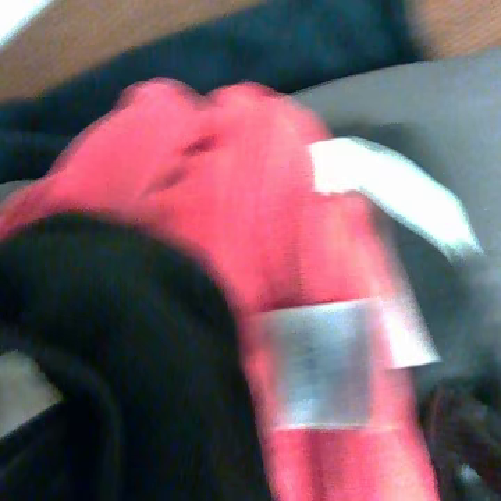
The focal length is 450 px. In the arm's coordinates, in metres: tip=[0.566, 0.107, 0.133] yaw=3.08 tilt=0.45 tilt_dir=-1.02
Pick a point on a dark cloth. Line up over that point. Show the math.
Dark cloth: at (292, 43)
Spot straight below the gripper: (282, 383)
Offset right in the picture ≈ -0.022 m (measured in the arm's xy plane; from this camera angle, the point appears right of the landing spot)
Offset up in the picture ≈ 0.118 m
Picture right, in the arm's axes = (cos(yaw), sin(yaw)) = (cos(3.08), sin(3.08)) = (-0.998, 0.062)
Picture up, in the arm's axes = (-sin(yaw), cos(yaw)) = (-0.062, -0.998)
Move = offset right × picture right + offset up × picture up = -0.022 × (-0.998, 0.062) + 0.118 × (-0.062, -0.998) = (0.015, -0.119) m
Goal = tip + move = (0.566, 0.107) + (0.015, -0.119) = (0.581, -0.012) m
Distance to move = √(0.015² + (-0.119)²) = 0.120 m
Lined up to begin with (within 0.02 m)? 0.120 ≥ 0.02, so no
